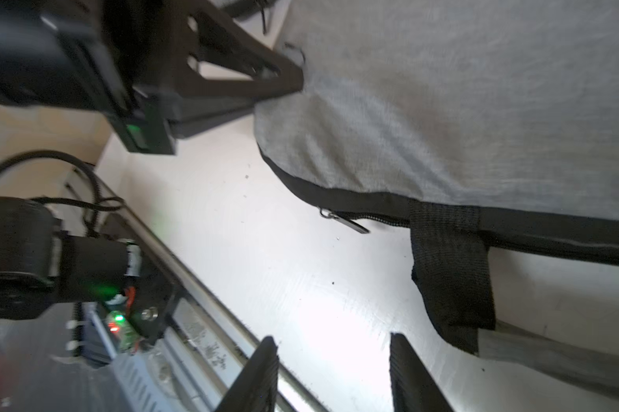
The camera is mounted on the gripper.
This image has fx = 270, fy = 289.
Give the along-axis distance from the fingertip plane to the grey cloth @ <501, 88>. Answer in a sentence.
The fingertips would draw even with the grey cloth @ <501, 88> after a forward move of 97 millimetres.
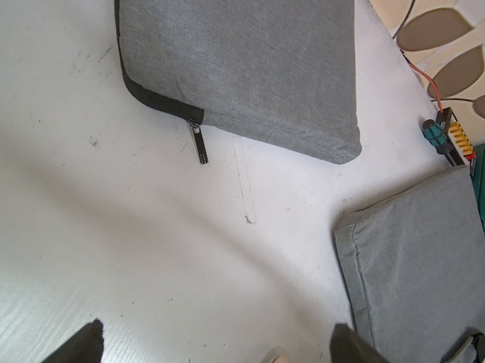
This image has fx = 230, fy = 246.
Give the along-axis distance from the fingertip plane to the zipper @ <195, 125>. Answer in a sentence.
The fingertips would draw even with the zipper @ <195, 125> after a forward move of 159 millimetres.
